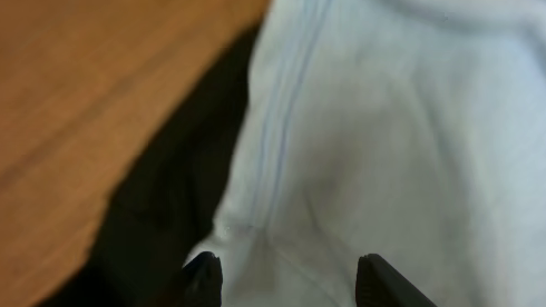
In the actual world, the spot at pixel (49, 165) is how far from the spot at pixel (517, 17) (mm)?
They're about 208 millimetres apart.
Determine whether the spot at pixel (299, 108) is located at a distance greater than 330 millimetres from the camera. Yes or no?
No.
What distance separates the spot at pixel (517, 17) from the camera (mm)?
That's 138 millimetres.
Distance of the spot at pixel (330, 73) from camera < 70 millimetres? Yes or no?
No.
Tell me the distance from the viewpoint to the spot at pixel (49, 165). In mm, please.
164 millimetres from the camera.
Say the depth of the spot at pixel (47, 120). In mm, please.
I'd say 165 millimetres.
